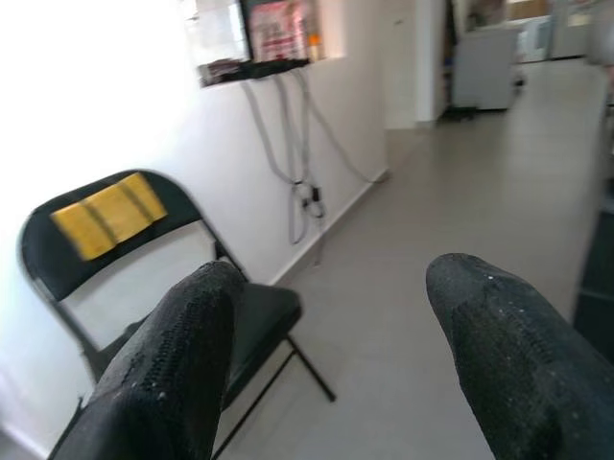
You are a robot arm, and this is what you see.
Looking at this photo, what's the depth of point [143, 252]? In centimetres, please.
Answer:
98.9 cm
Looking at this photo, what's the depth of point [219, 268]? In centimetres, please.
Answer:
9.4 cm
Looking at this photo, what's the depth of point [232, 280]? In centimetres, please.
Answer:
9.5 cm
Looking at this photo, what's the depth of point [28, 232]? In centimetres, please.
Answer:
76.3 cm
Looking at this photo, what's the depth of point [91, 375]? In centimetres, please.
Answer:
81.3 cm
Looking at this photo, what's the depth of point [218, 373]? In centimetres, please.
Answer:
8.0 cm
How far does point [518, 397] lie from the point of view of this shot? In centimetres, please.
Answer:
6.5 cm
How far is point [232, 280] from point [219, 268]? In centimetres, please.
Answer:
0.4 cm
